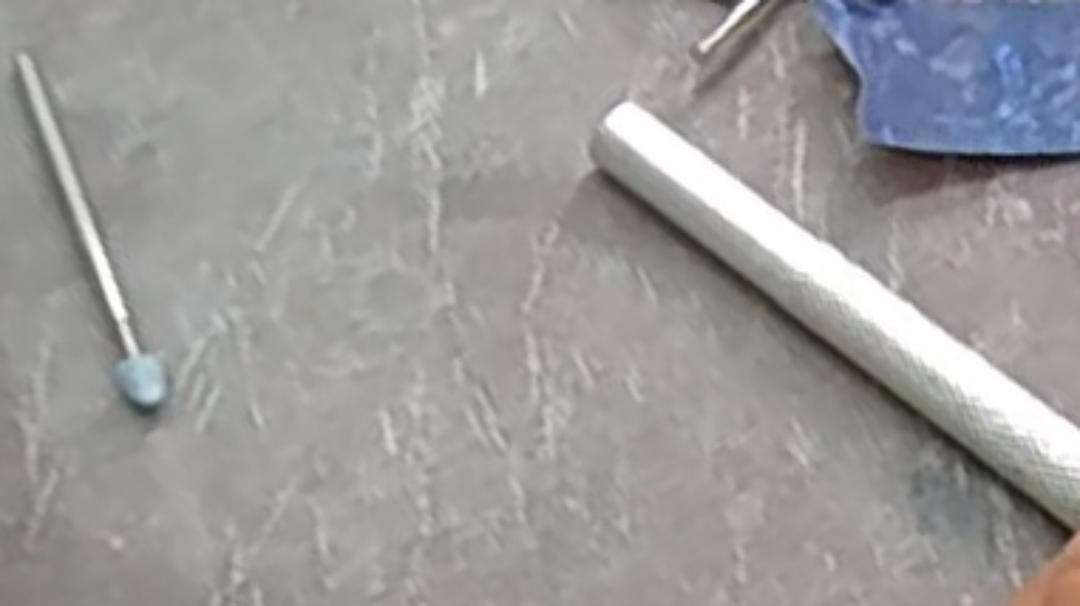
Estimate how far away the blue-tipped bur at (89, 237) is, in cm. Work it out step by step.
Opposite edges: (15, 61), (162, 414)
Real size ≈ 3.9 cm
Size in pixels = √((162 − 15)² + (414 − 61)²) = 382 px
Focal length ≈ 1910 px
Depth = focal length × real size / size in pixels = 1910 × 3.9 / 382 = 19.5 cm
